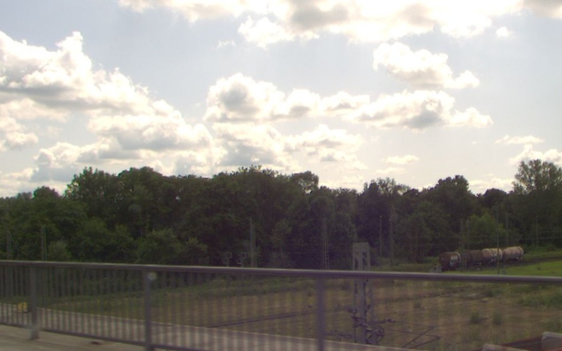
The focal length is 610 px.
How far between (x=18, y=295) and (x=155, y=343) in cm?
284

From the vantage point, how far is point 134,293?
7172 mm

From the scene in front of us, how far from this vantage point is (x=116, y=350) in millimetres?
7293

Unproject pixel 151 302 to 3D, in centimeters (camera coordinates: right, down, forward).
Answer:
(-142, 136, 680)

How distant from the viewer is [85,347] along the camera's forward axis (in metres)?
7.59

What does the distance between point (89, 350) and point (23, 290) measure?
1.81 metres

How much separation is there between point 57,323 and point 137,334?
2.02 m

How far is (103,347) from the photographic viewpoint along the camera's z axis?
7.47 meters

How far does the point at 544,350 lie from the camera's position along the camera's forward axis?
109ft

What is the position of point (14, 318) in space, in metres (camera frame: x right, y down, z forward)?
(-3.68, 1.93, 8.74)

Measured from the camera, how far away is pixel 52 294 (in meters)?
8.06

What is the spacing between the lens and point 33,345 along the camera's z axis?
7.82 m

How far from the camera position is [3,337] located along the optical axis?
27.7ft

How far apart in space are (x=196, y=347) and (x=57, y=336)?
2266mm

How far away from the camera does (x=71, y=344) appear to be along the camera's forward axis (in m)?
7.80

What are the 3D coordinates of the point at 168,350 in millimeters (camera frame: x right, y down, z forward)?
(-1231, 1863, 6759)
